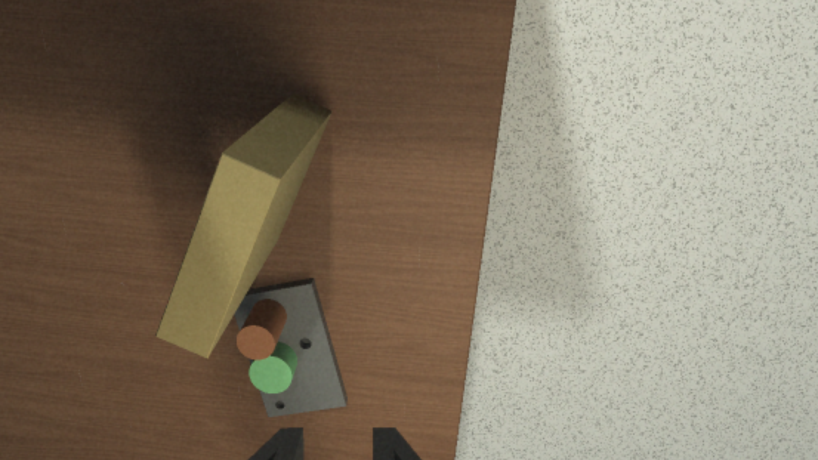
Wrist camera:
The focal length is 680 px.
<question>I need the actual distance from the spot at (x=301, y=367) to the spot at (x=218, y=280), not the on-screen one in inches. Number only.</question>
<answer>11.6</answer>
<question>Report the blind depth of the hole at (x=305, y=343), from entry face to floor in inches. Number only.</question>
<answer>0.5</answer>
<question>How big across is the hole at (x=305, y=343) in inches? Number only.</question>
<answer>0.5</answer>
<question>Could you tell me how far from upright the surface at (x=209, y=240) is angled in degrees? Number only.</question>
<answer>90</answer>
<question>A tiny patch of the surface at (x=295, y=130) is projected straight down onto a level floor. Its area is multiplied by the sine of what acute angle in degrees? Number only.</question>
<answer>0</answer>
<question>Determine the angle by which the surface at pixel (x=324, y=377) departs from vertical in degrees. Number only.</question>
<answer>90</answer>
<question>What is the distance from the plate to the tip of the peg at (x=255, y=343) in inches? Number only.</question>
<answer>2.3</answer>
